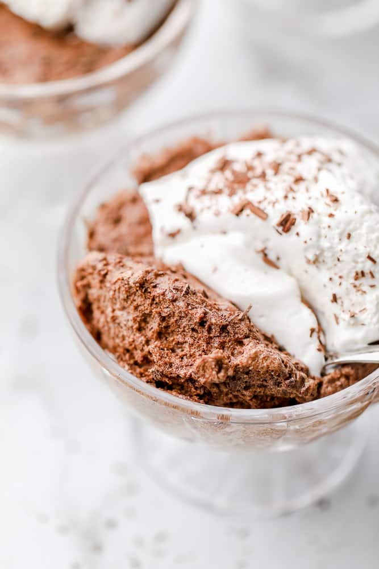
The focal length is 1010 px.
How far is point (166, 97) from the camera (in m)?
0.391
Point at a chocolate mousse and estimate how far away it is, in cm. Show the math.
Pixel: (183, 314)
Edge pixels: (90, 223), (285, 405)
Apparent size = √((285 - 90)² + (405 - 223)²) = 267 px
Real size ≈ 6.6 cm
Distance = focal length · real size / apparent size = 1010 · 6.6 / 267 = 25.0 cm
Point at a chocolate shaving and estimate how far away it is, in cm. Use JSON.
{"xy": [250, 207], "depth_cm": 26.0}
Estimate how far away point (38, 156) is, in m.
0.385
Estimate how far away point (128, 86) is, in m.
0.342
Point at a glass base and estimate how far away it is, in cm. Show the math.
Pixel: (250, 470)
Edge pixels: (146, 470), (352, 469)
Apparent size = √((352 - 146)² + (470 - 469)²) = 206 px
Real size ≈ 6.5 cm
Distance = focal length · real size / apparent size = 1010 · 6.5 / 206 = 31.9 cm
